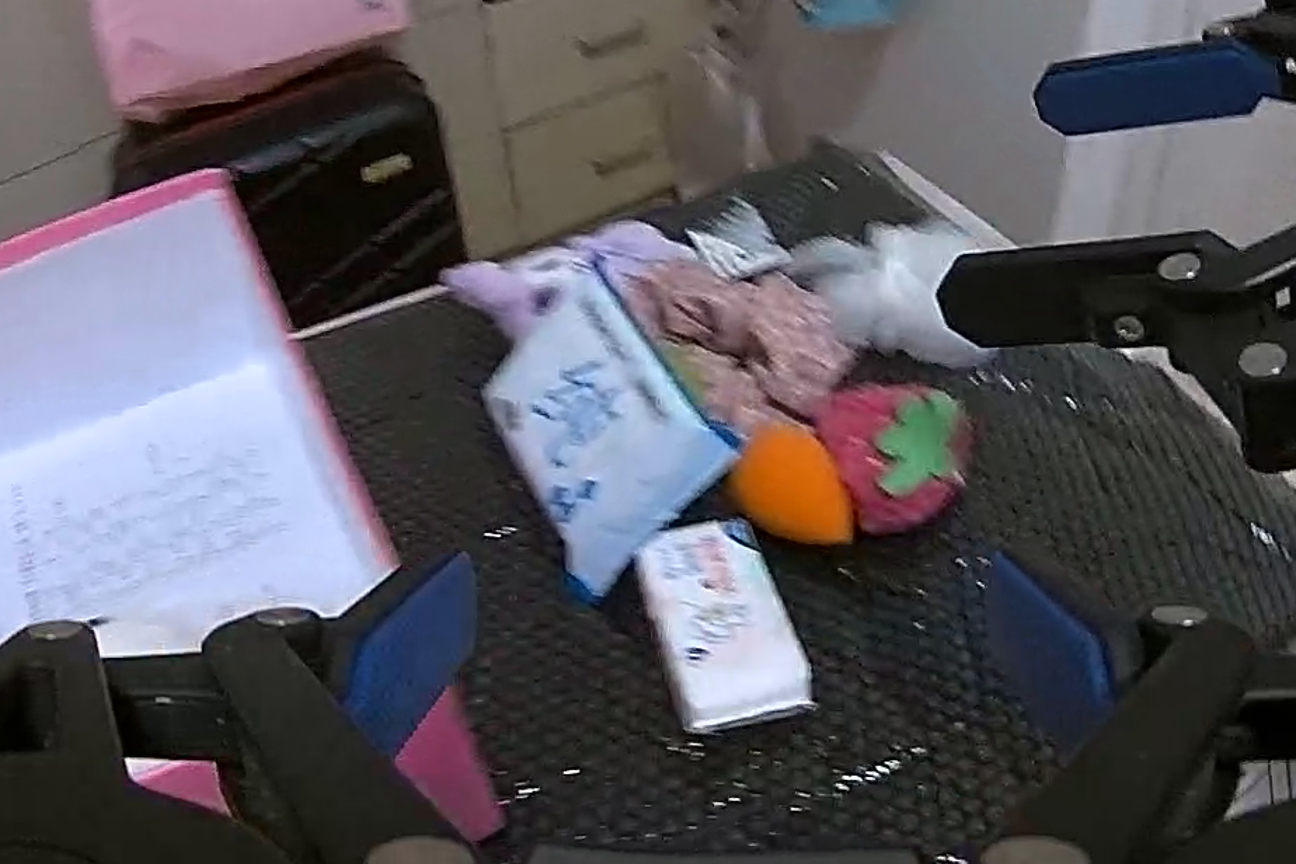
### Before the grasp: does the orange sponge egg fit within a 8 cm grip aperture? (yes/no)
yes

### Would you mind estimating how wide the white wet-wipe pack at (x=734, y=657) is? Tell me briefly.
4.4 cm, roughly.

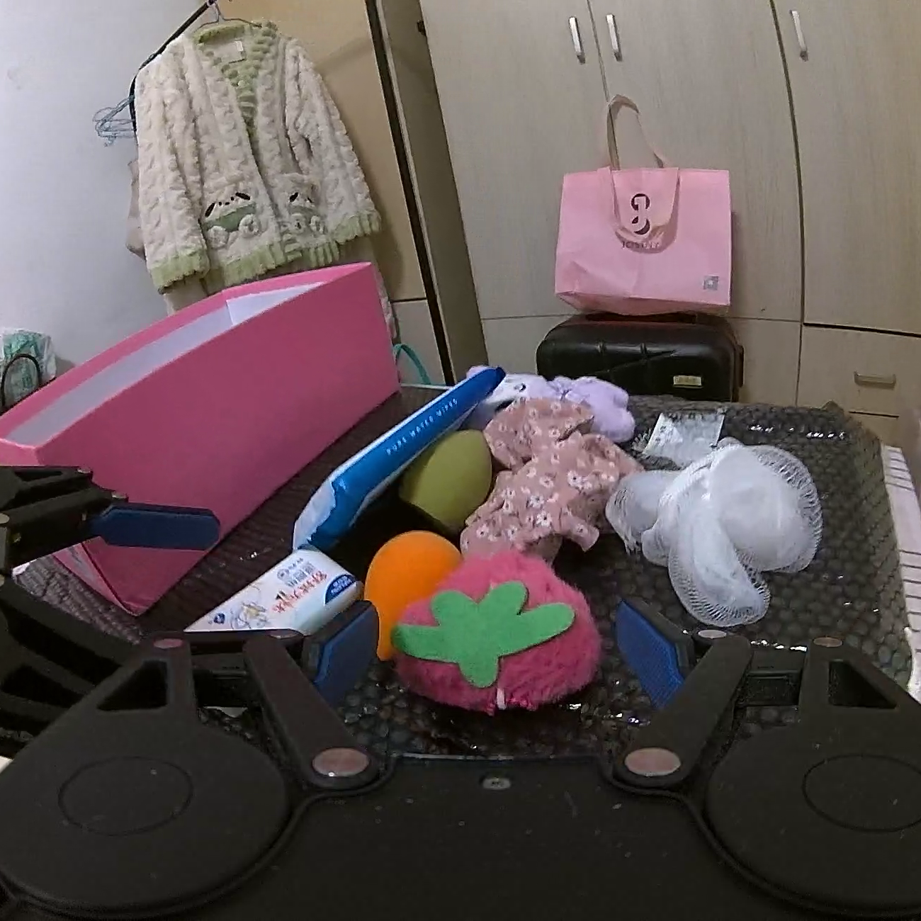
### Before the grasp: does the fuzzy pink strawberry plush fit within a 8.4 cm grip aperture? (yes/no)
yes

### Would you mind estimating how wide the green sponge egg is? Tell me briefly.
3.6 cm, roughly.

